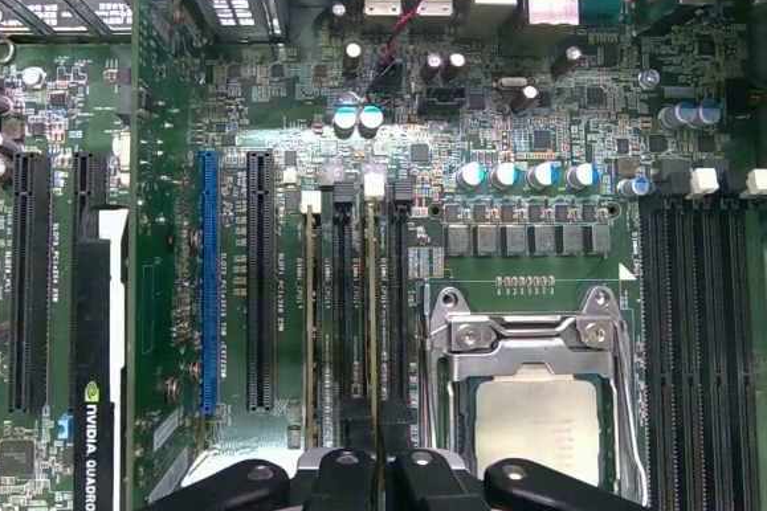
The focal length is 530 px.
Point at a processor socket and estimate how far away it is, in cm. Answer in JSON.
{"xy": [531, 393], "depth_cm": 18.2}
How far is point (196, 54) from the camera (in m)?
0.17
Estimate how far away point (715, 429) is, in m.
0.19
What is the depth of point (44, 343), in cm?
18.4
